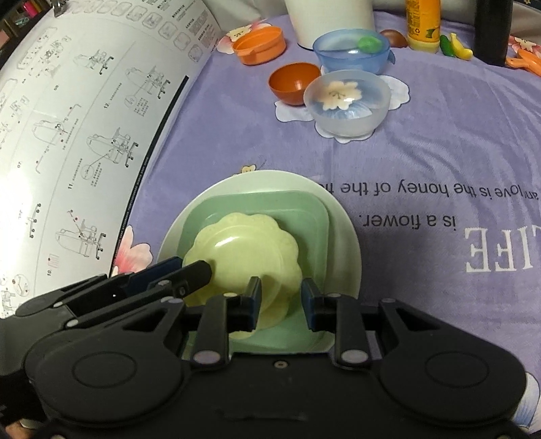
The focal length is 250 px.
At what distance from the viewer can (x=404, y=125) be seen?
0.232 meters

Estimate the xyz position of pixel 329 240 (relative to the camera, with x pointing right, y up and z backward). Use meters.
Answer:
(0.038, -0.014, -0.191)

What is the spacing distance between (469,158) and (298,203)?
18.2 centimetres

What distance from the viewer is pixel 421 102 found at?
0.239 meters

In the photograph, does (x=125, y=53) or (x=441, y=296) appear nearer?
(x=441, y=296)

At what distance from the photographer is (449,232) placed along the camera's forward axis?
0.575 feet

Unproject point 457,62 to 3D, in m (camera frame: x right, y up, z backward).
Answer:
(0.268, 0.241, -0.247)

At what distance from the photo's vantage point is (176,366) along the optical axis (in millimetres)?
49

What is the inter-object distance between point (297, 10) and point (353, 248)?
1.194 ft

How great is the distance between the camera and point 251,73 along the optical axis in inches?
13.96

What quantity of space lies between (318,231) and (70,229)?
0.349m

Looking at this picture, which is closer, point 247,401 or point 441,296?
point 247,401

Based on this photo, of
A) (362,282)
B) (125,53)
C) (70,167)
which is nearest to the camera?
(362,282)

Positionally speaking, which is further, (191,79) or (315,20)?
(191,79)

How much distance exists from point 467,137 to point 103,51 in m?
0.542

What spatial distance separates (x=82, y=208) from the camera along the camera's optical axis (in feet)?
0.945

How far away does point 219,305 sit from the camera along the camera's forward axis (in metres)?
0.086

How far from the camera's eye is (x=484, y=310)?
0.140m

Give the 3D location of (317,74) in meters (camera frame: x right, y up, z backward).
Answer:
(0.045, 0.180, -0.263)

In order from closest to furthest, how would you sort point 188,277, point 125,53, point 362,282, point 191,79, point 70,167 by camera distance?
point 188,277, point 362,282, point 70,167, point 125,53, point 191,79

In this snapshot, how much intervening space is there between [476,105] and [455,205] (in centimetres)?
16.3

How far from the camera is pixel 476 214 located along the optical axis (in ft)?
0.561

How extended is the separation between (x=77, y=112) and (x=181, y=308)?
0.385 metres
